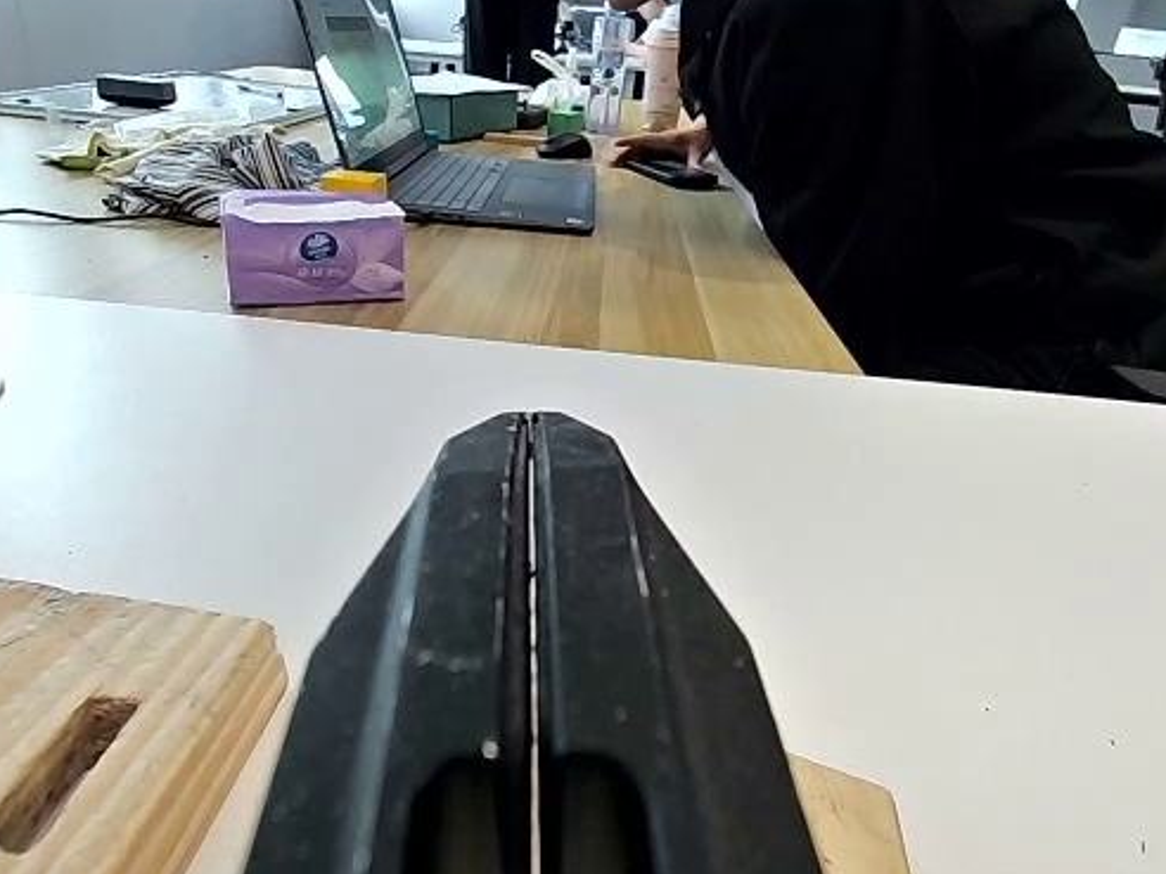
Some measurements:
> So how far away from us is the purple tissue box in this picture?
50.2 cm.
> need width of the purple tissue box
11.9 cm.
